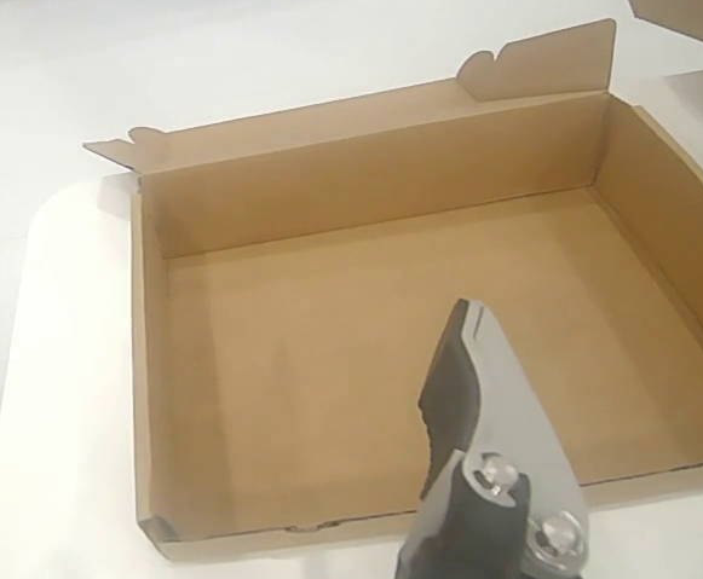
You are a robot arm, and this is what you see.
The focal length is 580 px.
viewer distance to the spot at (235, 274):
39.7 centimeters
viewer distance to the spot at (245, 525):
29.6 centimeters
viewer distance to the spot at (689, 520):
32.1 centimeters
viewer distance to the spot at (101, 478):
30.6 centimeters
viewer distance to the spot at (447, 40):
183.0 centimeters
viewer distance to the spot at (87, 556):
28.0 centimeters
